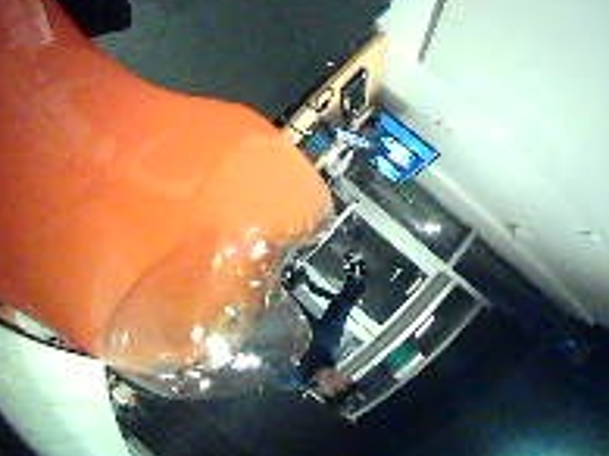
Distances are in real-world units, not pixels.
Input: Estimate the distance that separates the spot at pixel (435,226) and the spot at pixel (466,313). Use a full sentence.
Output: The segment joining the spot at pixel (435,226) and the spot at pixel (466,313) has a length of 2.9 feet.
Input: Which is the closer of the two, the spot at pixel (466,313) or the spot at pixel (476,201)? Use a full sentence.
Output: Weighing the spot at pixel (466,313) against the spot at pixel (476,201) for camera distance, the nearer is the spot at pixel (476,201).
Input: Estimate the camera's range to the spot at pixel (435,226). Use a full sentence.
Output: From the lens, the spot at pixel (435,226) is about 6.5 feet away.
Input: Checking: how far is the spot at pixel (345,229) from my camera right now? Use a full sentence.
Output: Measured from the camera, the spot at pixel (345,229) is 7.2 feet away.
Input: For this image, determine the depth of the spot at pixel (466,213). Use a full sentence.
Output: Looking through the camera, the spot at pixel (466,213) is about 5.3 feet away.
